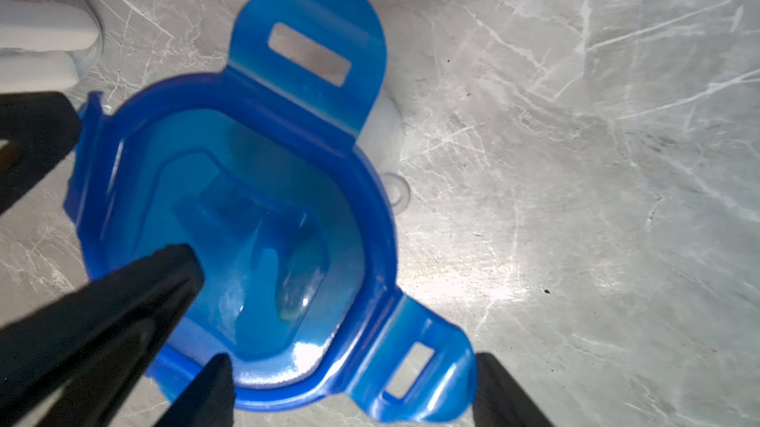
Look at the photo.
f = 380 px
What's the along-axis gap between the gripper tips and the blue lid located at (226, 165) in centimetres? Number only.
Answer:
1.8
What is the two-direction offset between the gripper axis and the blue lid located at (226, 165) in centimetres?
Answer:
left 3.1, up 4.6
